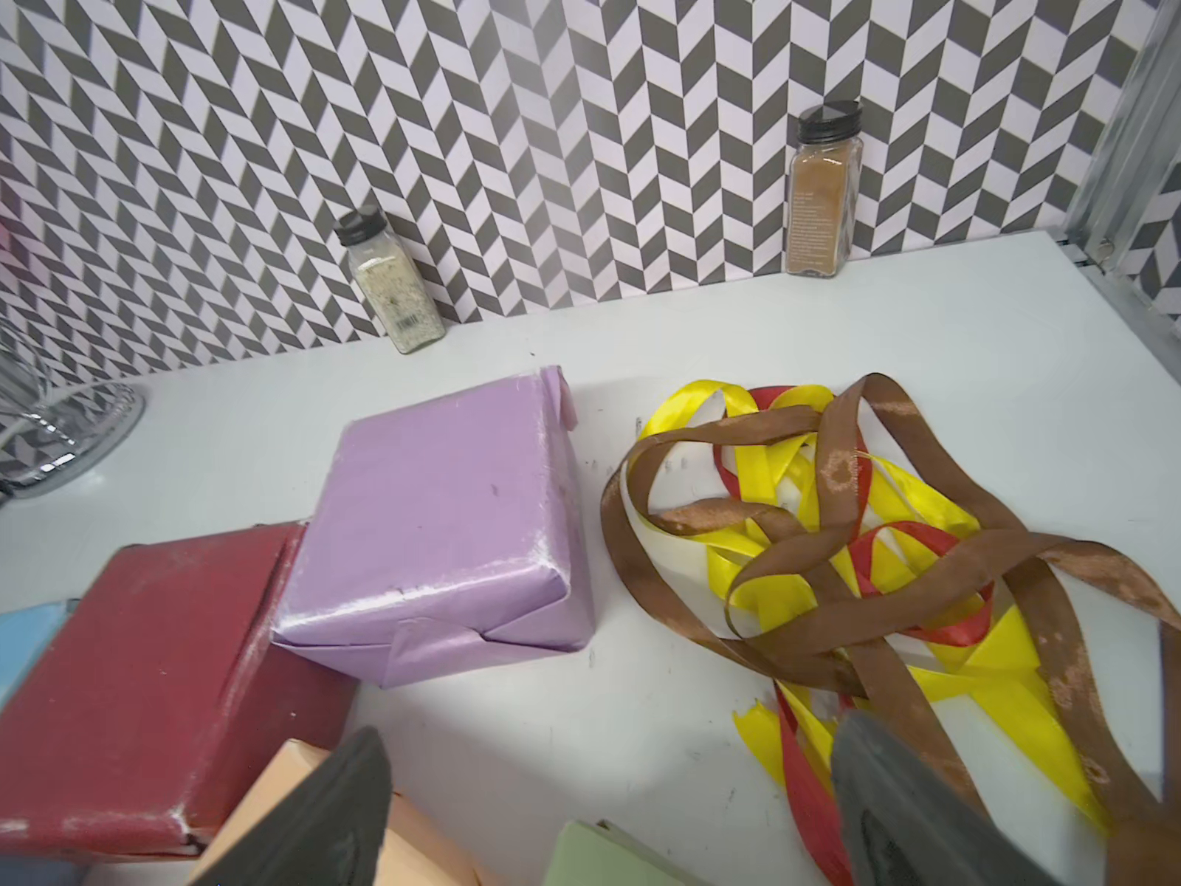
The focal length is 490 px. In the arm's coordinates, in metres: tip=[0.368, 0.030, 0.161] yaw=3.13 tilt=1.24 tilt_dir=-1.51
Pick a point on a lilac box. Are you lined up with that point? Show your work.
Lilac box: at (437, 579)
Spot straight below the gripper: (660, 866)
Gap right in the image ≈ -0.079 m
Gap up in the image ≈ 0.083 m
Image right, in the arm's axes = (cos(yaw), sin(yaw)) = (cos(3.13), sin(3.13)) = (-1.000, 0.012)
Image up, in the arm's axes = (-sin(yaw), cos(yaw)) = (-0.012, -1.000)
Move = gap right * image right + gap up * image up = -0.079 * (-1.000, 0.012) + 0.083 * (-0.012, -1.000) = (0.078, -0.084) m
Target = tip + move = (0.368, 0.030) + (0.078, -0.084) = (0.446, -0.054) m
Distance to move = sqrt(0.078^2 + (-0.084)^2) = 0.115 m
Lined up (within 0.02 m)? 0.115 >= 0.02, so no
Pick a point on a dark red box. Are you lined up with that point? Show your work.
Dark red box: at (156, 706)
Spot straight below the gripper: (660, 866)
Gap right in the image ≈ -0.204 m
Gap up in the image ≈ 0.046 m
Image right, in the arm's axes = (cos(yaw), sin(yaw)) = (cos(3.13), sin(3.13)) = (-1.000, 0.012)
Image up, in the arm's axes = (-sin(yaw), cos(yaw)) = (-0.012, -1.000)
Move = gap right * image right + gap up * image up = -0.204 * (-1.000, 0.012) + 0.046 * (-0.012, -1.000) = (0.203, -0.048) m
Target = tip + move = (0.368, 0.030) + (0.203, -0.048) = (0.571, -0.018) m
Distance to move = sqrt(0.203^2 + (-0.048)^2) = 0.209 m
Lined up (within 0.02 m)? 0.209 >= 0.02, so no
